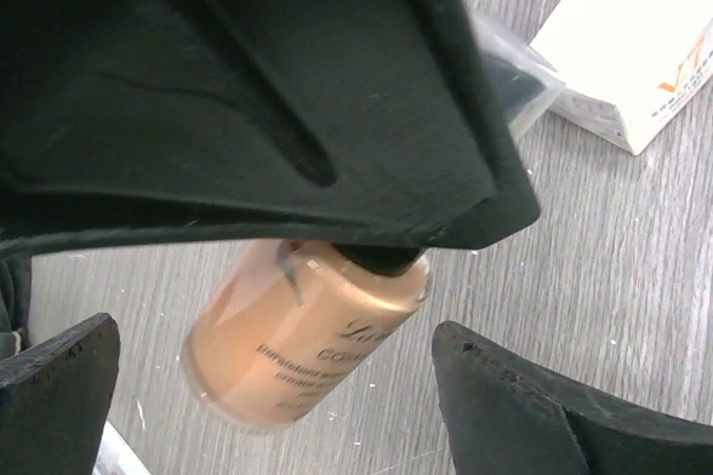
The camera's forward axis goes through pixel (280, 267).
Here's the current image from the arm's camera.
Find the displacement vector from the gripper fingertips to the tan bottle, in centimetres, with components along the camera axes, x forward, y left, z up.
=> (-5.5, -0.8, 1.2)
